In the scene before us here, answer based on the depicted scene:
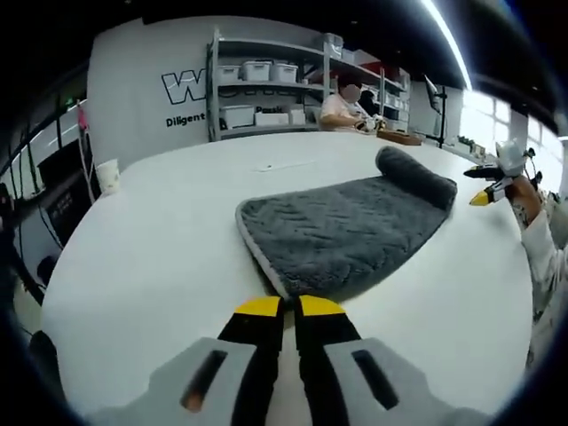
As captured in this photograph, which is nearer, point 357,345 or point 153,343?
point 357,345

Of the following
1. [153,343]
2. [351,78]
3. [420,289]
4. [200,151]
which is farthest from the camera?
[351,78]

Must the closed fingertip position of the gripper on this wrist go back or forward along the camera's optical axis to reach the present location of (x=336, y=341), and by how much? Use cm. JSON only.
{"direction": "back", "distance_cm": 5.9}

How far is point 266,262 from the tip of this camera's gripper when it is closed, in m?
0.027

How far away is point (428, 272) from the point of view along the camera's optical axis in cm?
14.6

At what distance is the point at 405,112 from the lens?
138.31 inches

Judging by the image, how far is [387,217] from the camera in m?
0.213

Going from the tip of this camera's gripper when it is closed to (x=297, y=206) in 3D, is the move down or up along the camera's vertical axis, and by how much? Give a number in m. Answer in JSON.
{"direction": "up", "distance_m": 0.058}

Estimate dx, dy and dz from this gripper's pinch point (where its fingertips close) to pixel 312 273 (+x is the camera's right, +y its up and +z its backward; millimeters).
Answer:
(21, 5, -8)

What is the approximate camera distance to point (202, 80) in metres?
1.851

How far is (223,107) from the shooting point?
6.351 ft

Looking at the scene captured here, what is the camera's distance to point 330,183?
34.5cm

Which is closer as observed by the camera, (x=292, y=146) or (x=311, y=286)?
(x=311, y=286)

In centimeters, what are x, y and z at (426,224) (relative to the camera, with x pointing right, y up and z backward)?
(19.2, -1.6, -20.8)

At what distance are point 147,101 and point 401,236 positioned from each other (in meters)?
2.743

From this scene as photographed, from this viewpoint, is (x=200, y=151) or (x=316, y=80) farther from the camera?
(x=316, y=80)

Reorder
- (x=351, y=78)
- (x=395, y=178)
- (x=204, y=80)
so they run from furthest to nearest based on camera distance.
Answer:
(x=204, y=80) → (x=351, y=78) → (x=395, y=178)

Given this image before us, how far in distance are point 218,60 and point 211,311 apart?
2.848 meters

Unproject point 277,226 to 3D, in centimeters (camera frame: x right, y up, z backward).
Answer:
(-1.1, -1.4, -18.8)

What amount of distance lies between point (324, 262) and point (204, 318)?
10.5cm

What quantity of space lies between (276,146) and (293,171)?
12.04 inches

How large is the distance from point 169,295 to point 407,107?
5.251m

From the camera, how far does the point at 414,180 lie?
0.291m

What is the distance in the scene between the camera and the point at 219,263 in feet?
0.555

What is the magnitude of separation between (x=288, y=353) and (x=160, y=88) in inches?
109.07

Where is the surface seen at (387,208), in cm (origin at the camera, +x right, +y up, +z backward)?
(13.9, 0.6, -23.6)

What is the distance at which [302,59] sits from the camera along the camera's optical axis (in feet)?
7.314
